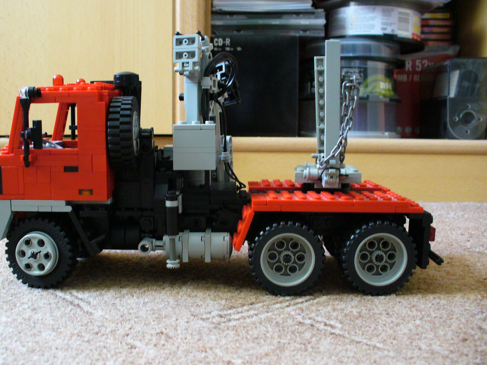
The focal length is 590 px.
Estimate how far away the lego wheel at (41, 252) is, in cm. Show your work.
Edges: (5, 251), (76, 251)
Real size ≈ 4.3 cm
Apparent size = 76 − 5 = 71 px
Depth = focal length × real size / apparent size = 590 × 4.3 / 71 = 35.7 cm
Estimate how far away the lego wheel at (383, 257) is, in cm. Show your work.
Edges: (340, 257), (416, 257)
Real size ≈ 4.3 cm
Apparent size = 416 − 340 = 76 px
Depth = focal length × real size / apparent size = 590 × 4.3 / 76 = 33.4 cm
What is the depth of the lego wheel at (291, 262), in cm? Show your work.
Edges: (248, 257), (325, 257)
Real size ≈ 4.4 cm
Apparent size = 325 − 248 = 77 px
Depth = focal length × real size / apparent size = 590 × 4.4 / 77 = 33.7 cm
